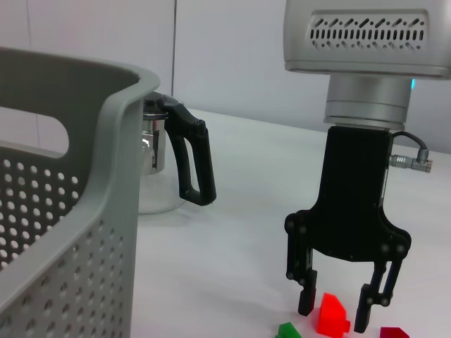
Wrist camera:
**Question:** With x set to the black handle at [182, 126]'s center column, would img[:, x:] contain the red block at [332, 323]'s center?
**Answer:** yes

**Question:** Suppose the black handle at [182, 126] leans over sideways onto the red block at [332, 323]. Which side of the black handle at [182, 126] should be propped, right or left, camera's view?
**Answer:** right

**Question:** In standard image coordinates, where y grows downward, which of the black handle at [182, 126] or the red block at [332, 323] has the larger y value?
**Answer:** the red block

